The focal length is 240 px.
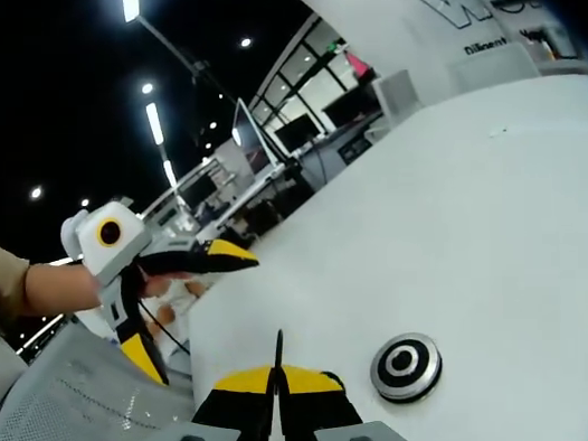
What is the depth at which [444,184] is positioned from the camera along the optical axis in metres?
0.27

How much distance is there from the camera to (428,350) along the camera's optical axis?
0.10m

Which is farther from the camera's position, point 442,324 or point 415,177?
point 415,177

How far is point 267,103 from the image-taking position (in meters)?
3.93

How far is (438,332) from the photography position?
0.397 feet

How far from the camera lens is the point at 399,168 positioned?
1.401 feet

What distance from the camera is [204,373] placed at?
22.9 cm

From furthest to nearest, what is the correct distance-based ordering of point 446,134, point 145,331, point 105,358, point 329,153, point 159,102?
point 159,102 → point 329,153 → point 446,134 → point 105,358 → point 145,331

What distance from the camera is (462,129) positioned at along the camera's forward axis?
39.4cm

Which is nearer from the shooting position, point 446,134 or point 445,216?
point 445,216

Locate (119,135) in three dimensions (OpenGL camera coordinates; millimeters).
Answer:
(-2130, 1147, -2244)

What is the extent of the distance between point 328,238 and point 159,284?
0.803 ft

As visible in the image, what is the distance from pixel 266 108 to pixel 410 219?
4.38m

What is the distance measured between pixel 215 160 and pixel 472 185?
4626mm

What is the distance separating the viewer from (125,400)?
14.8 centimetres

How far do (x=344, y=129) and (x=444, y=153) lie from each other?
1.81 metres

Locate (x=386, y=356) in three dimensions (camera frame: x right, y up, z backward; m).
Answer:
(0.056, -0.077, -0.114)
